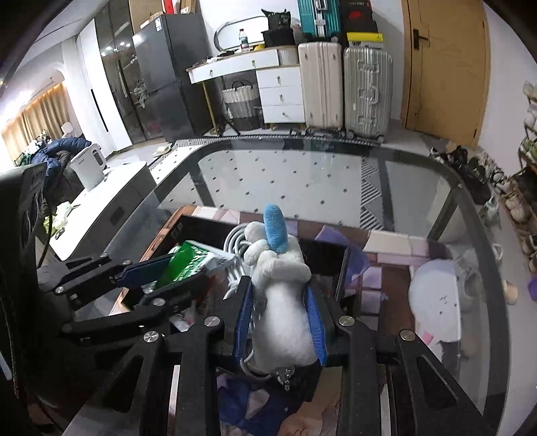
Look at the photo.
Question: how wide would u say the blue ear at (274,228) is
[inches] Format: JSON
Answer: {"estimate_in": 0.5}

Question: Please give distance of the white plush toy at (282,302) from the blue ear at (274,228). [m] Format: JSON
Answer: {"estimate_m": 0.045}

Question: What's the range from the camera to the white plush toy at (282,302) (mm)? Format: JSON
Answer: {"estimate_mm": 103}

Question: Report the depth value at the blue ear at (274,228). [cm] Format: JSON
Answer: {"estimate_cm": 12.6}

